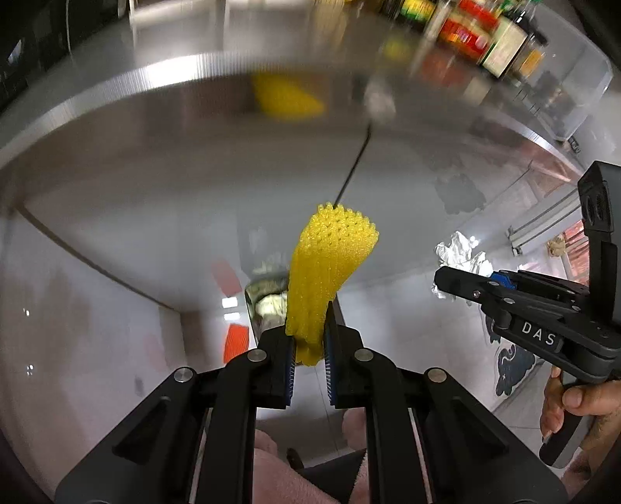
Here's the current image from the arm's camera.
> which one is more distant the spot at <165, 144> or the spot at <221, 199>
The spot at <221, 199>
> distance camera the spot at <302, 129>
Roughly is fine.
17 centimetres
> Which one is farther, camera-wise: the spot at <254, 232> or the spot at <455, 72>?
The spot at <254, 232>
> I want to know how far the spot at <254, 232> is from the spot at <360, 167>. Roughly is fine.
16 centimetres
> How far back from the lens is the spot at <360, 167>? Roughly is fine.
23 centimetres
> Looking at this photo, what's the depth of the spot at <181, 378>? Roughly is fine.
6 centimetres
